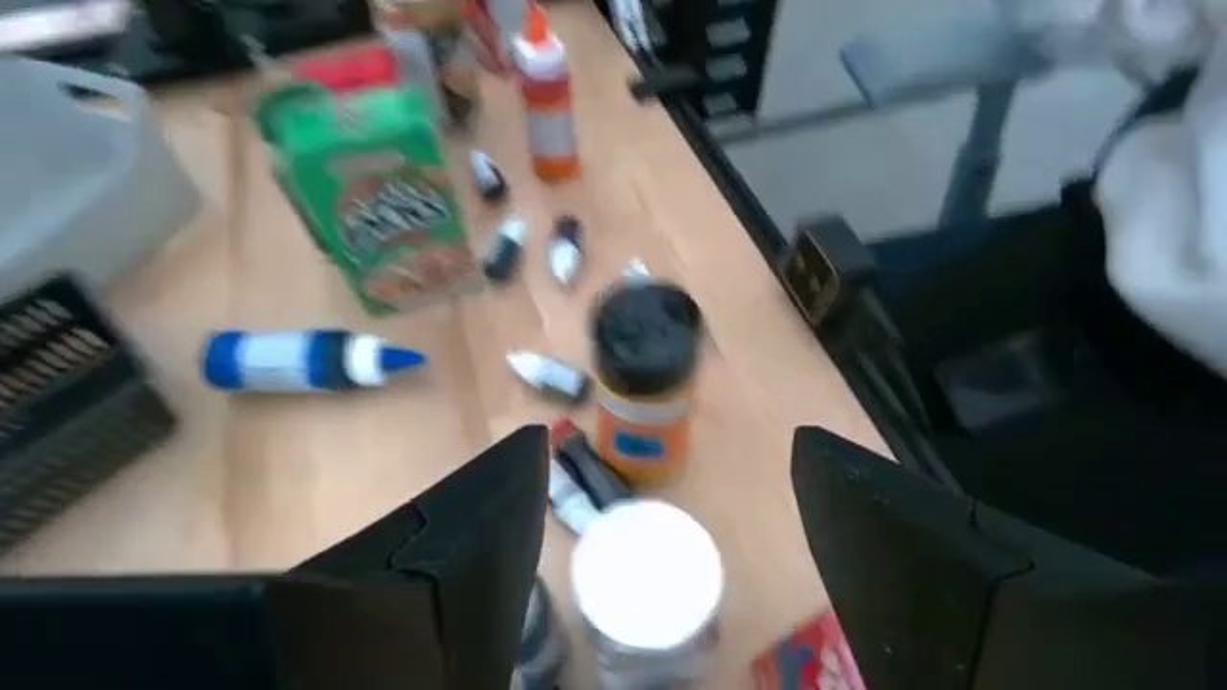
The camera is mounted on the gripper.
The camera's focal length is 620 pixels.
<question>Which way would a fan aimed from the white-lidded jar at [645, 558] at the blue-white bottle at [282, 361] push the air, left or right as seen by the camera?</question>
<answer>left</answer>
<question>Would choosing the blue-white bottle at [282, 361] be an error if the request was for whichever of the blue-white bottle at [282, 361] and the white-lidded jar is further left in the image?</question>
<answer>no</answer>
<question>Sliding a ruler held flat across the picture from its top edge downward, which of the white-lidded jar or the blue-white bottle at [282, 361] does the ruler reach first?</question>
<answer>the blue-white bottle</answer>
